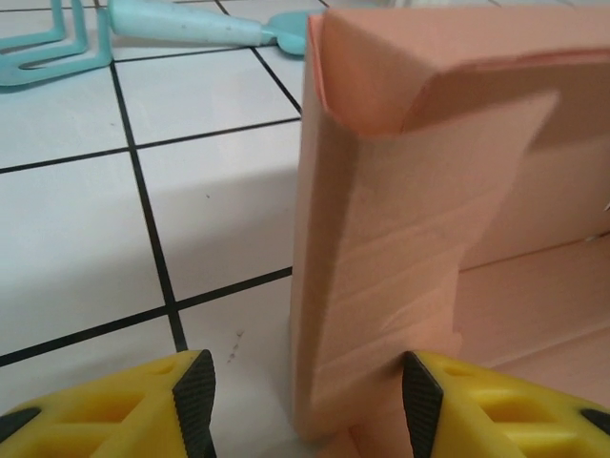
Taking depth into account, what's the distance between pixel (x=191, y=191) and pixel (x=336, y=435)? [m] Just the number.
0.121
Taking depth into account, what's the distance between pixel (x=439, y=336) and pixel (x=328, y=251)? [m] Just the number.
0.051
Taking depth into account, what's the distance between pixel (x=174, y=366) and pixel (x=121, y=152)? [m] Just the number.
0.147
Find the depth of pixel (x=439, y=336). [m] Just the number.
0.096
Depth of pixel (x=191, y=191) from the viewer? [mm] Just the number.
179
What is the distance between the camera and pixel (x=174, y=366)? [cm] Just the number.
8.1
